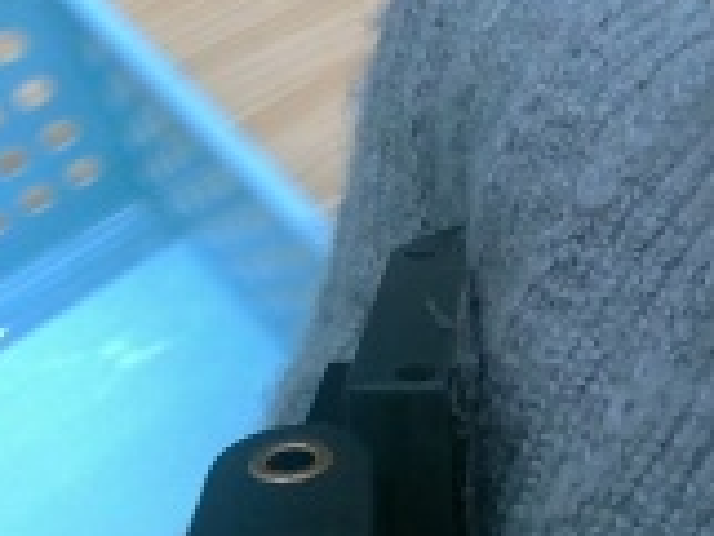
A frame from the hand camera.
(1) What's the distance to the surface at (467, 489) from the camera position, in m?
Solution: roughly 0.078 meters
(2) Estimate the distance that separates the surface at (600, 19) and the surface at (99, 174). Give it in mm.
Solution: roughly 238 millimeters
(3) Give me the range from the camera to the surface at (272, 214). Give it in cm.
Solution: roughly 21.3 centimeters
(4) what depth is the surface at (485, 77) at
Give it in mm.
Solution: roughly 99 millimeters
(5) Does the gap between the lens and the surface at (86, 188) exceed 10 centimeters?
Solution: yep
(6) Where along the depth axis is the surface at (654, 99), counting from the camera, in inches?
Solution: roughly 3.4 inches
